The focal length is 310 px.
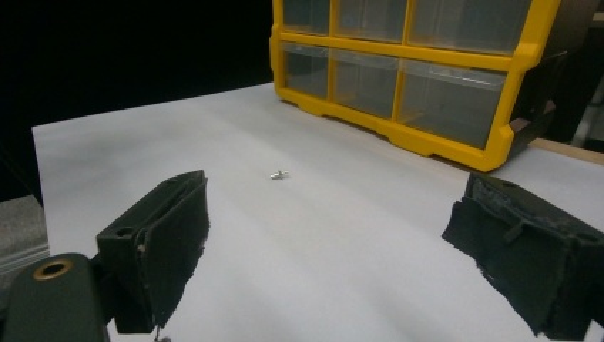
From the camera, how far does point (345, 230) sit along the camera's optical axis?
25.7 centimetres

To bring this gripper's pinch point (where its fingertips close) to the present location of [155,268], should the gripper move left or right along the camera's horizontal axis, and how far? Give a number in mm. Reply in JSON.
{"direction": "left", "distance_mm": 42}

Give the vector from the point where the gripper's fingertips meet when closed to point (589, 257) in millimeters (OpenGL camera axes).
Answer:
(46, -10, 53)

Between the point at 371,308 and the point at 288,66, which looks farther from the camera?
the point at 288,66

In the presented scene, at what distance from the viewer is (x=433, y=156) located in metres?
0.371

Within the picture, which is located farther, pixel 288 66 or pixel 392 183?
pixel 288 66

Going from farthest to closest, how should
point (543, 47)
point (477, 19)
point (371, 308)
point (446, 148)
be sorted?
point (446, 148)
point (477, 19)
point (543, 47)
point (371, 308)

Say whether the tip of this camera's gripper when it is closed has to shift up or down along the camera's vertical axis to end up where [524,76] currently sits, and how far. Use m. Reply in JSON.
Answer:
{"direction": "up", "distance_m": 0.092}

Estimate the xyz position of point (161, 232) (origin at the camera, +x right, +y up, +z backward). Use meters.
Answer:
(-0.032, -0.014, -0.072)

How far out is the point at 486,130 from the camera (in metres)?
0.320

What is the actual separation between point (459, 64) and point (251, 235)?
0.261 metres

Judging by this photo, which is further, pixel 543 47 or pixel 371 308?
pixel 543 47

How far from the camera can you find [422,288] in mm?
203

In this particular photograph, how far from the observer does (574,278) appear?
6.0 cm

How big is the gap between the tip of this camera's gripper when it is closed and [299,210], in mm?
172

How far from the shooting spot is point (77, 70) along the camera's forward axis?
0.796 meters

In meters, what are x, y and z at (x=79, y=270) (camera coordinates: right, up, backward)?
(-0.045, -0.020, -0.062)

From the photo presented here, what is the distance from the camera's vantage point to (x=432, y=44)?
33.3cm

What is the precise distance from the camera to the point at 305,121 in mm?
477

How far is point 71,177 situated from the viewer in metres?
0.343

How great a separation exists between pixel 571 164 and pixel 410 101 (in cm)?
19.1

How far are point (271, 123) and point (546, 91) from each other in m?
0.343

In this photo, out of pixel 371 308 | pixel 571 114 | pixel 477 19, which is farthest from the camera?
pixel 571 114

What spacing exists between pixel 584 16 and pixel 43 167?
1.999 feet

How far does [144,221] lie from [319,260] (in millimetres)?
173

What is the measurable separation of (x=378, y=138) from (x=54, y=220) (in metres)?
0.366

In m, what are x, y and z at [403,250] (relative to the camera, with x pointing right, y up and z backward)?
(0.078, -0.060, -0.235)
